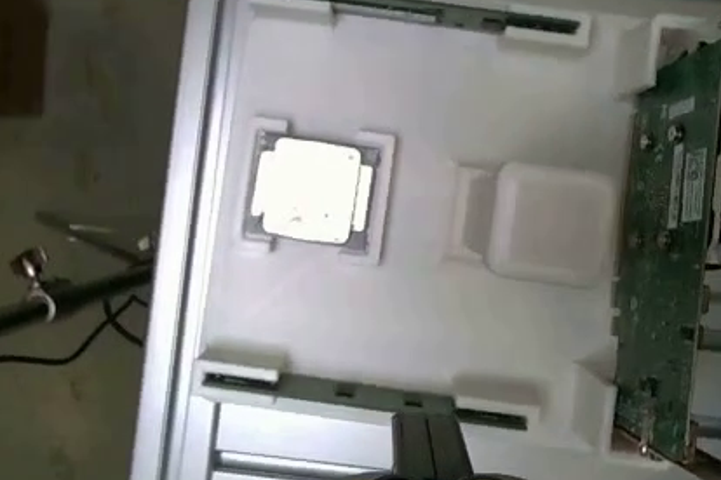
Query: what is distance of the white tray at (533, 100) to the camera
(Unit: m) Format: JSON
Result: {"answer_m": 0.304}
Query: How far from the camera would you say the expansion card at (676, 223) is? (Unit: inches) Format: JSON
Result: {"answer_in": 9.7}
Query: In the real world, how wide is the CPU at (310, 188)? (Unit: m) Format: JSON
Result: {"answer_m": 0.055}
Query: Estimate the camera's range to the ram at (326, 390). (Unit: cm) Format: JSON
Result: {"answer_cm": 28.9}
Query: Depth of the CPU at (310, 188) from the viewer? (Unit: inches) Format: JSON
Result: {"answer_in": 11.5}
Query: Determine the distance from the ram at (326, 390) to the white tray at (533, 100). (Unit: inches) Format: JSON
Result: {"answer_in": 6.1}
